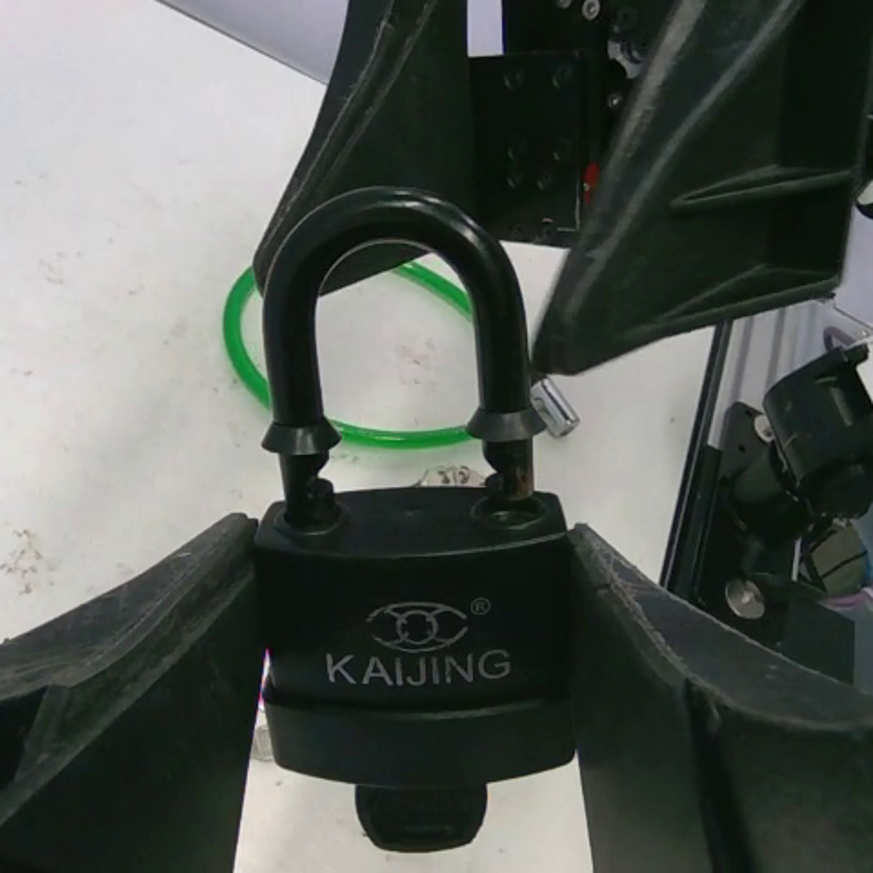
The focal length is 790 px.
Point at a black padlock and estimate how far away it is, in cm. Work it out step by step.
Location: (408, 573)
Edge pixels: (408, 191), (415, 788)
Size in the image = √((415 - 408)² + (788 - 191)²) = 597 px
Real size ≈ 9.6 cm
Depth = focal length × real size / size in the image = 790 × 9.6 / 597 = 12.7 cm
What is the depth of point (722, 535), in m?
0.561
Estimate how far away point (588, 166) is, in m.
0.206
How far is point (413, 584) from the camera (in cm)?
12.1
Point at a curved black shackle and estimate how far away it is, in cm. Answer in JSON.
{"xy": [371, 217], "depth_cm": 11.6}
